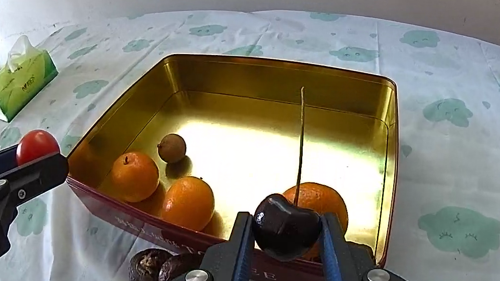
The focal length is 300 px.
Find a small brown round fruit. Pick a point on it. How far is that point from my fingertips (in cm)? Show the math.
Where the fingertips would meet: at (288, 226), depth ≈ 12.9 cm
Small brown round fruit: at (171, 148), depth ≈ 23.2 cm
Ahead = object depth - fingertip depth = 23.2 - 12.9 = 10.3 cm
Right of the fingertips ≈ -9.6 cm
Down from the fingertips ≈ -3.4 cm
Total distance = √(ahead² + right² + down²) = √(10.3² + (-9.6)² + (-3.4)²) = 14.5 cm
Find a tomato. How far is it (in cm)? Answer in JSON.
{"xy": [37, 145], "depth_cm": 12.2}
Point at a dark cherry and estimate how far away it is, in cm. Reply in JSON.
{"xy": [286, 233], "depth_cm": 10.6}
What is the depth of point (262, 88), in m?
0.291
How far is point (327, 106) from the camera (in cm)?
28.0
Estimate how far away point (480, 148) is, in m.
0.244
